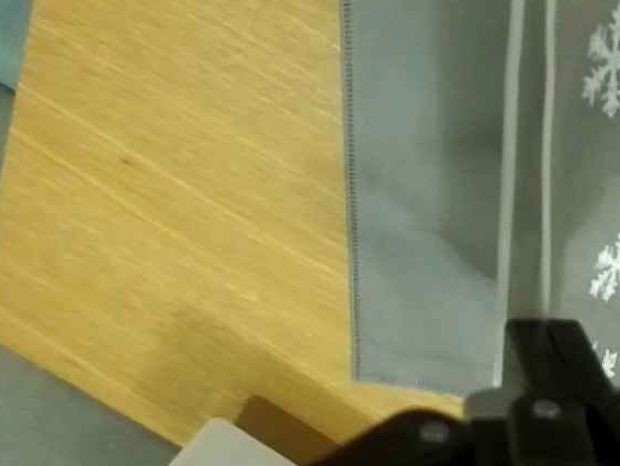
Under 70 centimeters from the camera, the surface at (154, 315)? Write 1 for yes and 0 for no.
1
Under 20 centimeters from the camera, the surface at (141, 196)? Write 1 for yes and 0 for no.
0
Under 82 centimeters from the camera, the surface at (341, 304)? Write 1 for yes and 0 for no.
1
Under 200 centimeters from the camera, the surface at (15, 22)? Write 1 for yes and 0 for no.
1
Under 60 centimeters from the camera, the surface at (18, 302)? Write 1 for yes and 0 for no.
1
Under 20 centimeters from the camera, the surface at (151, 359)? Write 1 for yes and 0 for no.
0
